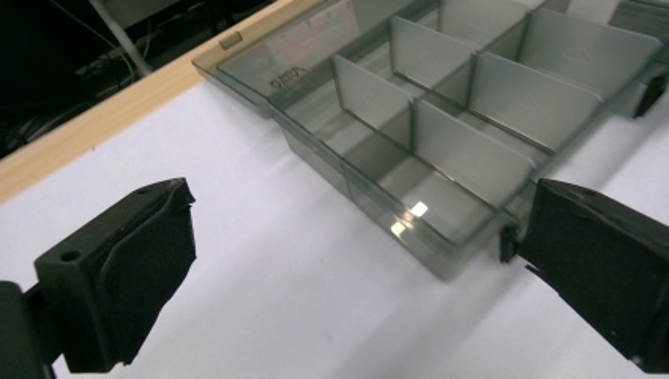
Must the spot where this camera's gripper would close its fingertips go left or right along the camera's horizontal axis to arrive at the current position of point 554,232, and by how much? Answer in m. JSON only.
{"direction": "right", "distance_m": 0.041}

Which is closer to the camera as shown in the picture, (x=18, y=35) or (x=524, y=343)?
(x=524, y=343)

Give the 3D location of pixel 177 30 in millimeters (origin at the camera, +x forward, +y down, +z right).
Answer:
(1748, -816, -807)

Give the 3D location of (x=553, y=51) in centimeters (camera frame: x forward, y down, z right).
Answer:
(19.7, -8.0, 12.7)

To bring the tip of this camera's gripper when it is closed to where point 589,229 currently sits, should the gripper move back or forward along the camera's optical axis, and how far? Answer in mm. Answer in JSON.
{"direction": "back", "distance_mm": 43}

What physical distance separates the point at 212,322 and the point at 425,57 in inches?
7.54

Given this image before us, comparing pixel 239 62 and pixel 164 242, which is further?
pixel 239 62

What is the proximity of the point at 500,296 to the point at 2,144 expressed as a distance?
1.88 metres

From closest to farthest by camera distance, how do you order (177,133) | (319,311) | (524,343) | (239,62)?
(524,343) < (319,311) < (177,133) < (239,62)

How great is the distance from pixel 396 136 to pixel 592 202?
0.11 m

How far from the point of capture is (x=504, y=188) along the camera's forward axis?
6.09 inches

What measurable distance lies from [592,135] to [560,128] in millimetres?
33

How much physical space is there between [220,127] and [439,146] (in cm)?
15.7

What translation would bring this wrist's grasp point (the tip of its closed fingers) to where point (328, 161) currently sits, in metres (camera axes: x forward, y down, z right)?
(0.050, -0.021, -0.012)

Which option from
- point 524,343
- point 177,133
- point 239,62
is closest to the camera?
point 524,343

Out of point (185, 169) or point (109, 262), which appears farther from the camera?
point (185, 169)

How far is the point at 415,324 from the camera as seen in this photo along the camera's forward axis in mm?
146

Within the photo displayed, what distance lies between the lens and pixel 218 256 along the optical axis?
0.18 metres

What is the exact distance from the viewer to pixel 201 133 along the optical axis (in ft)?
0.81

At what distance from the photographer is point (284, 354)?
0.489ft

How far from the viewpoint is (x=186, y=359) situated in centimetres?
15.5

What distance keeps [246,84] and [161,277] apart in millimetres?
220

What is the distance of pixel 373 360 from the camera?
141 mm

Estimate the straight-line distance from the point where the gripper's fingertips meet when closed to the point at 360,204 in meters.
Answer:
0.07

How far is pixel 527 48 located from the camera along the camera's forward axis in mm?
207

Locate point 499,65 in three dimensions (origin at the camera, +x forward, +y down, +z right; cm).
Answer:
(17.3, -6.3, 8.4)

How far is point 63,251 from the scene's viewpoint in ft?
0.19
